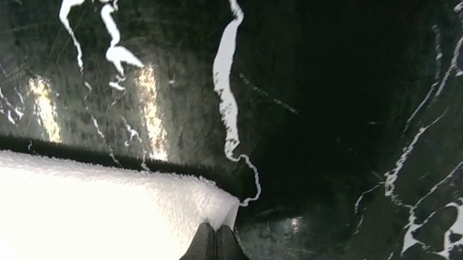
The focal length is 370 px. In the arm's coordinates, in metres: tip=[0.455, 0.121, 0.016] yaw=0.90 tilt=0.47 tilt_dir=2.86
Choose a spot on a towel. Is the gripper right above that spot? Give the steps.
Towel: pixel (12, 223)
Going straight down, the gripper lands at: (217, 226)
Gap right in the image ≈ -0.095 m
Gap up in the image ≈ -0.005 m
Image right, in the arm's axes = (cos(yaw), sin(yaw)) = (cos(0.90), sin(0.90)) = (0.622, 0.783)
Image up, in the arm's axes = (-sin(yaw), cos(yaw)) = (-0.783, 0.622)
Move = gap right × image right + gap up × image up = -0.095 × (0.622, 0.783) + (-0.005) × (-0.783, 0.622) = (-0.055, -0.077) m
New position = tip + move = (0.455, 0.121) + (-0.055, -0.077) = (0.400, 0.044) m
Length of the move = √((-0.055)² + (-0.077)²) = 0.095 m
Lined up (within 0.02 m)? 0.095 ≥ 0.02, so no
